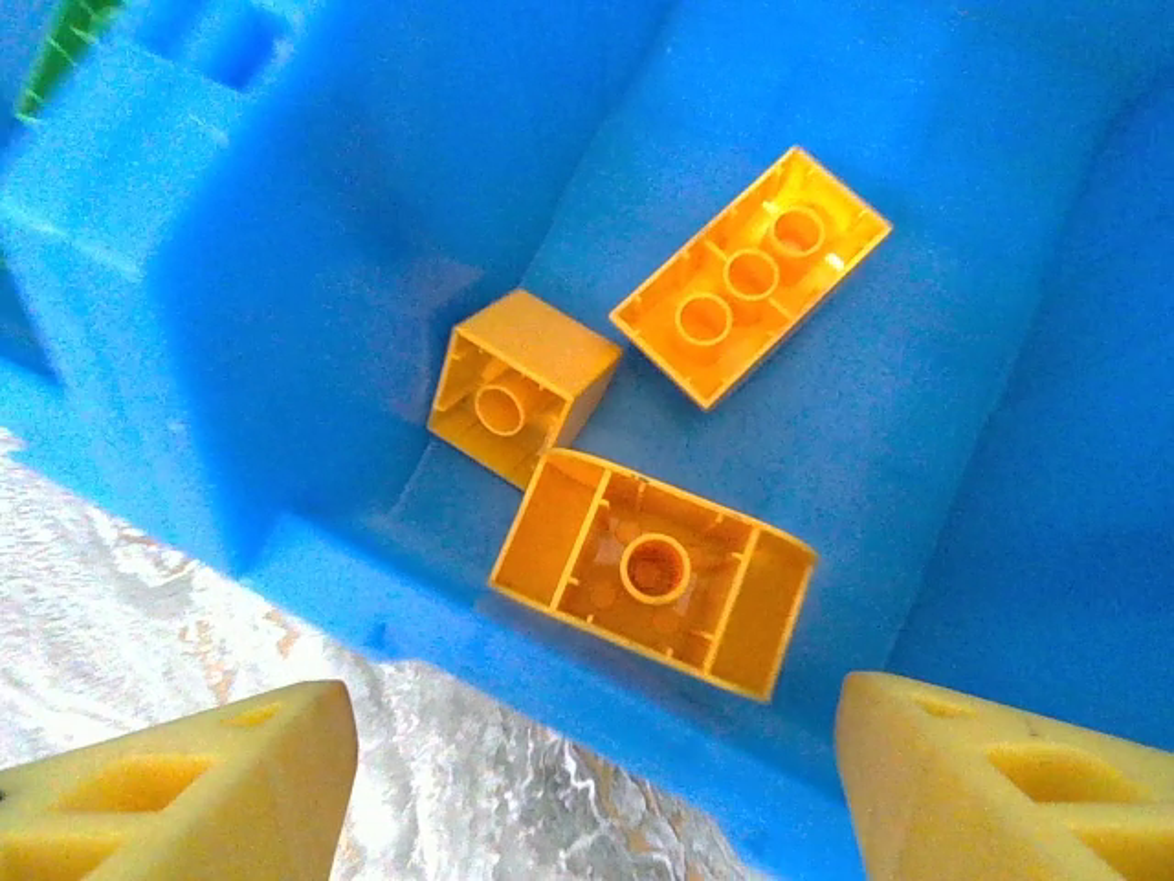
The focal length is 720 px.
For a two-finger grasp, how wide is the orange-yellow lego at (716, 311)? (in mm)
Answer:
31 millimetres.
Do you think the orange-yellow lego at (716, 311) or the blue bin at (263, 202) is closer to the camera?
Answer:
The blue bin.
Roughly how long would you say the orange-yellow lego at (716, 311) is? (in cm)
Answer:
6.2 centimetres.
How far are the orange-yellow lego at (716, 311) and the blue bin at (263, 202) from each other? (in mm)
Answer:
103 millimetres.
